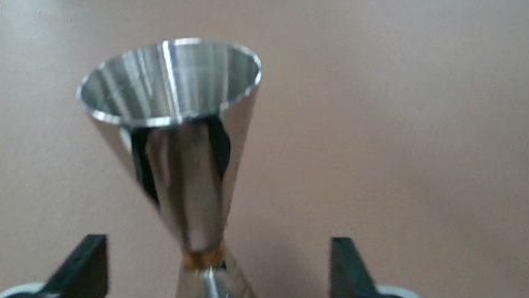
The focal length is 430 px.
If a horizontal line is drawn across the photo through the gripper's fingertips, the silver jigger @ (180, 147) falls above it.
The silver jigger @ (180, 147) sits 8.2 centimetres from the gripper's fingertips.
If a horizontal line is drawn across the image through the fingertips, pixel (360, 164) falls above it.
